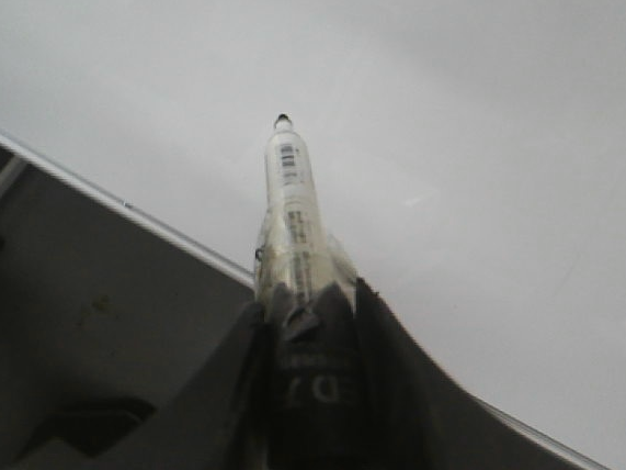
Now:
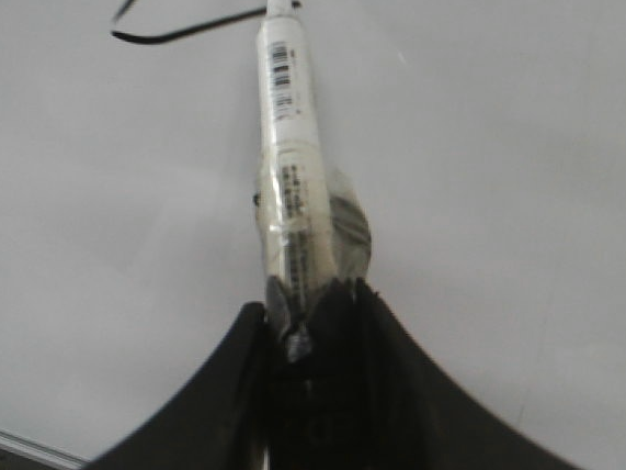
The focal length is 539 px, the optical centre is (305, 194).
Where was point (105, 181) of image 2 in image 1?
[321, 62]
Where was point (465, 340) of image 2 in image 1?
[544, 211]
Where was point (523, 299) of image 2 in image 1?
[593, 185]
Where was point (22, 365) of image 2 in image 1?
[214, 187]
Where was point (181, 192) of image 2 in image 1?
[372, 77]
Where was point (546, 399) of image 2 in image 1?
[591, 261]
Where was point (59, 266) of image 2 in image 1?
[268, 117]
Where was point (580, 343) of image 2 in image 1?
[625, 222]
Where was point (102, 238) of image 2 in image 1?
[305, 102]
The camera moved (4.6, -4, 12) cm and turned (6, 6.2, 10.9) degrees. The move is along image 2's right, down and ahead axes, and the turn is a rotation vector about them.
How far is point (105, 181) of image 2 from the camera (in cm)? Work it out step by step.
Same point in image 1: (321, 62)
Lens distortion: small
Without the rotation = (321, 62) rotated by (-6, -6.2, -10.9) degrees = (244, 125)
Shift in x = 244 - 105 = 139 px
Pixels from centre = 244 - 305 = -61 px
Depth = (focal length * move right - pixels from centre * move ahead) / shift = (539 * 4.6 - (-61) * 12) / 139 = (2479.4 - (-732)) / 139 = 3211.4 / 139 = 23.1 cm
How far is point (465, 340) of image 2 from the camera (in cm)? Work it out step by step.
Same point in image 1: (544, 211)
Lens distortion: small
Without the rotation = (544, 211) rotated by (-6, -6.2, -10.9) degrees = (483, 227)
Shift in y = 227 - 340 = -113 px
Pixels from centre = 227 - 194 = 33 px
Depth = (focal length * move down - pixels from centre * move ahead) / shift = (539 * (-4) - 33 * 12) / (-113) = (-2156 - 396) / (-113) = -2552 / (-113) = 22.6 cm
